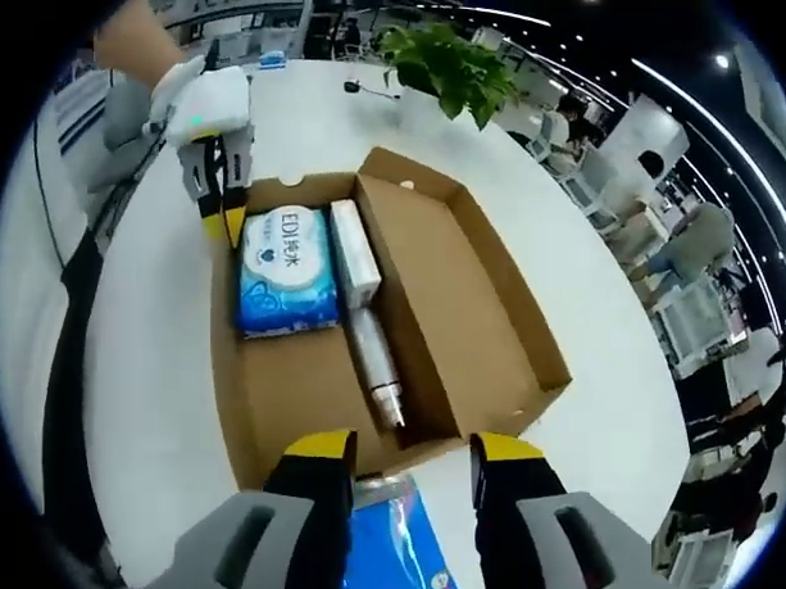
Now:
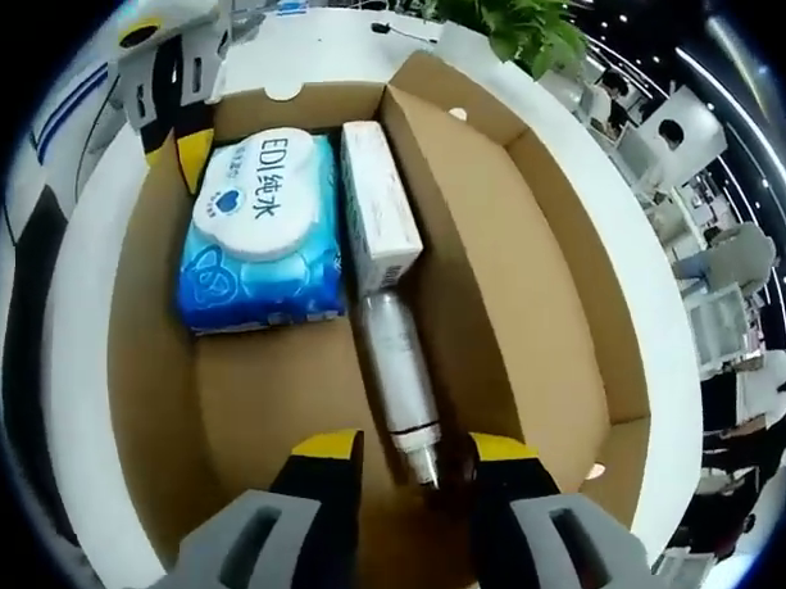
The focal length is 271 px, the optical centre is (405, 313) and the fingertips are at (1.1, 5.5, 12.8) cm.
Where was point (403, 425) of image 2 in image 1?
[377, 383]
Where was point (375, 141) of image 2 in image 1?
[351, 215]
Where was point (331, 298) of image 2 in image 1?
[332, 312]
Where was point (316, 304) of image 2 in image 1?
[323, 316]
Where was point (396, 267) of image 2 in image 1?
[368, 292]
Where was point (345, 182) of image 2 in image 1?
[335, 242]
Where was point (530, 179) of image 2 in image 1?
[463, 225]
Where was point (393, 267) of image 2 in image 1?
[365, 292]
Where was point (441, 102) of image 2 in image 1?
[394, 180]
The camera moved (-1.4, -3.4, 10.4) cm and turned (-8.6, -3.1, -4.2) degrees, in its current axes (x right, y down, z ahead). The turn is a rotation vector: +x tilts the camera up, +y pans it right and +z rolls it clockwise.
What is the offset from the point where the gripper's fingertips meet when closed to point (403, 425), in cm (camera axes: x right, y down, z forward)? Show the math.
Same point in image 1: (377, 383)
Lens distortion: small
Corrected for the turn = (377, 383) rotated by (8.6, 3.1, 4.2) degrees = (389, 339)
Parallax in y = 339 - 425 = -86 px
Pixels from centre = 339 - 313 = 26 px
Depth = (focal length * move down - pixels from centre * move ahead) / parallax = (271 * (-3.4) - 26 * 10.4) / (-86) = (-921.4 - 270.4) / (-86) = -1191.8 / (-86) = 13.9 cm
Right of the camera ≈ -0.1 cm
Down from the camera ≈ 6.1 cm
Offset = (right, down, depth) - fingertips = (-0.1, 6.1, 13.9) - (1.1, 5.5, 12.8) = (-1.2, 0.6, 1.1) cm
If I closed now, would that point be between the fingertips? maybe
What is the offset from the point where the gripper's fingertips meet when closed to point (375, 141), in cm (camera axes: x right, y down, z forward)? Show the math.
Same point in image 1: (351, 215)
Lens distortion: too large to triangulate
Depth ≈ 15.0 cm
Right of the camera ≈ -2.0 cm
Down from the camera ≈ -11.2 cm
Offset = (right, down, depth) - fingertips = (-2.0, -11.2, 15.0) - (1.1, 5.5, 12.8) = (-3.1, -16.7, 2.2) cm
If I closed now, would that point be between the fingertips? no
